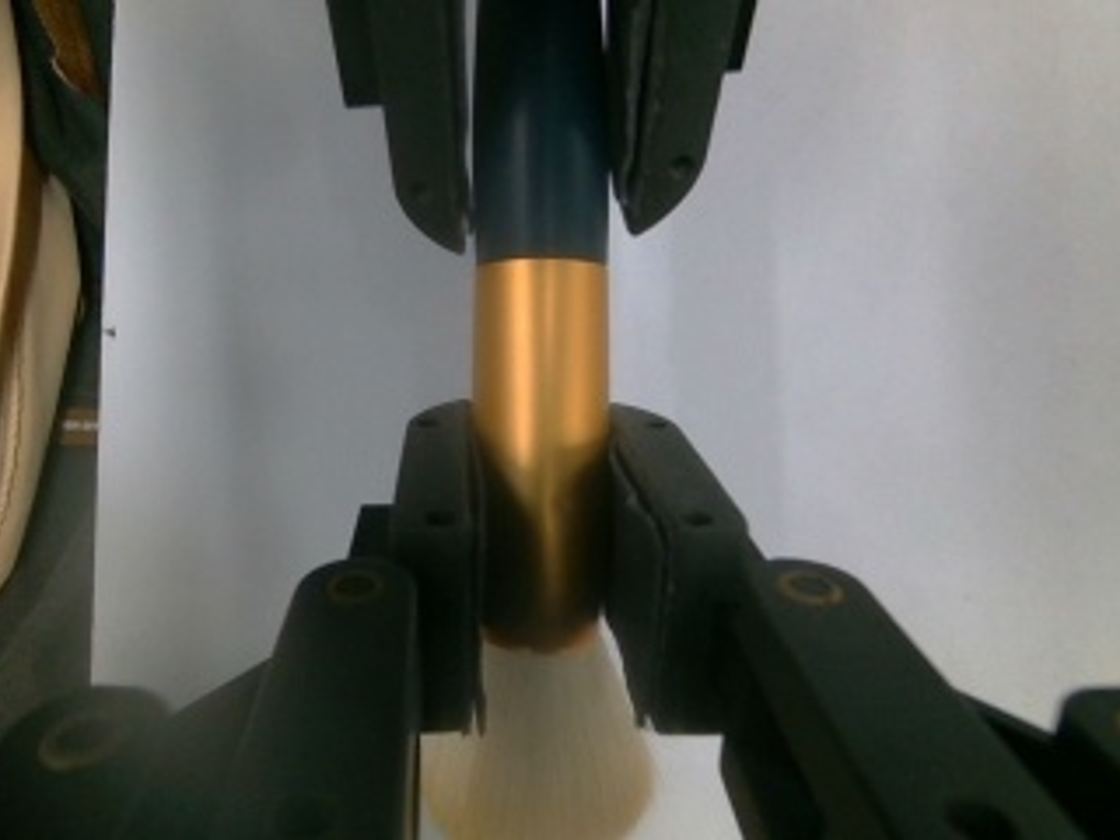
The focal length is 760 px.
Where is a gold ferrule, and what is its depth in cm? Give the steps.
Pixel: (537, 411)
Endpoints: (540, 260), (540, 649)
Size in the image = 649 − 260 = 389 px
Physical size ≈ 4.0 cm
Distance from the camera = focal length × physical size ÷ size in the image = 760 × 4.0 ÷ 389 = 7.8 cm
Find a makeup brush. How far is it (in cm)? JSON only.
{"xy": [544, 306], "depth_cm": 7.8}
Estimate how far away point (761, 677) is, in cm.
6.1
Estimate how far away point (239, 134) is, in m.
0.161
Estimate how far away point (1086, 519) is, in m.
0.146
